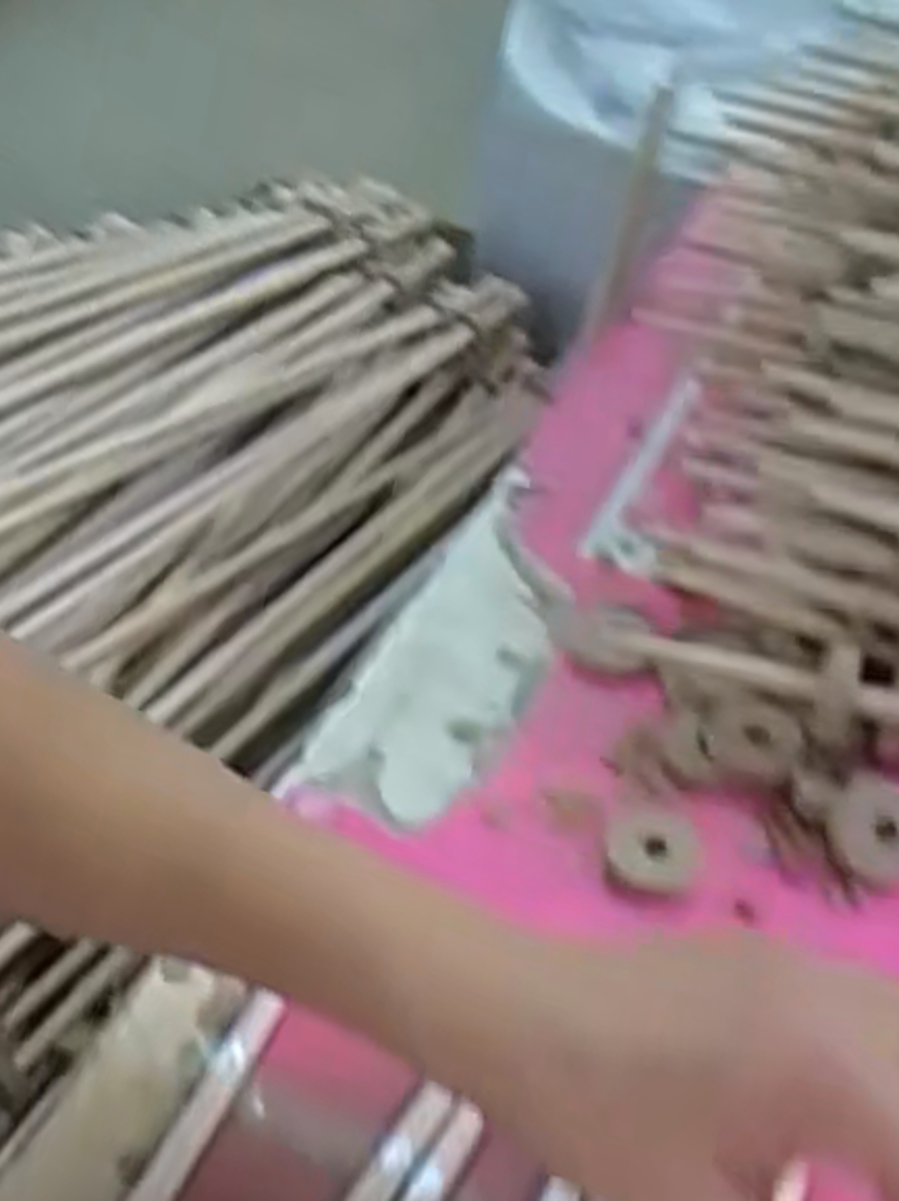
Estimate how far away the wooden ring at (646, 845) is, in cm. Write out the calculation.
Opposite edges: (603, 851), (701, 851)
Actual size ~ 3.6 cm
Apparent size = 701 - 603 = 98 px
Focal length ~ 1400 px
Distance = focal length * actual size / apparent size = 1400 * 3.6 / 98 = 51.4 cm
